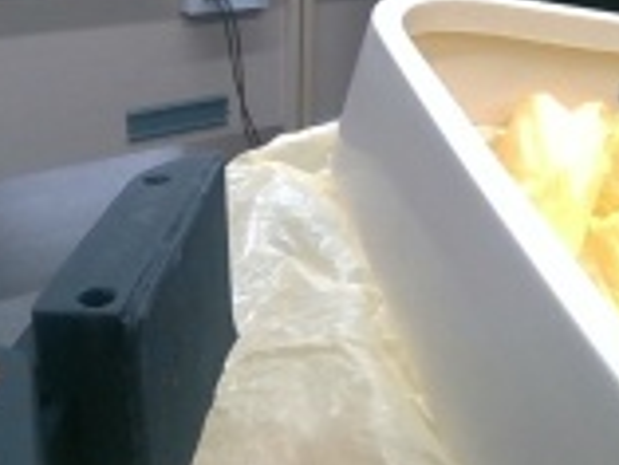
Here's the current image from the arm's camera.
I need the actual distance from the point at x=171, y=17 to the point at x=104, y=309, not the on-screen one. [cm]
155
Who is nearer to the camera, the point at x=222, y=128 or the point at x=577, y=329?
point at x=577, y=329
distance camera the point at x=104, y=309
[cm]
7
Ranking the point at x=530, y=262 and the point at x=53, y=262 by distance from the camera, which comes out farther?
point at x=53, y=262
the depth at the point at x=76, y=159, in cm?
158
